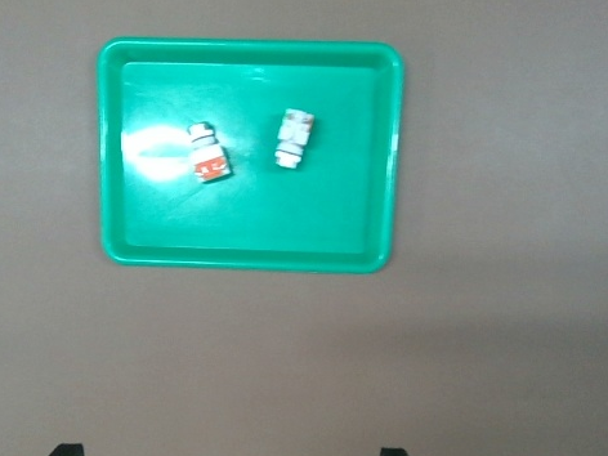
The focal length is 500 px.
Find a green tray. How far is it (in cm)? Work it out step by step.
Location: (233, 219)
Opposite edges: (99, 150), (397, 159)
Apparent size = √((397 − 99)² + (159 − 150)²) = 298 px
Physical size ≈ 33.7 cm
Distance from the camera = focal length × physical size ÷ apparent size = 500 × 33.7 ÷ 298 = 56.5 cm
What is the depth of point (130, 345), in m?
0.636
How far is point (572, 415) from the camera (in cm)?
63.8
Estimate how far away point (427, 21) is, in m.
0.552
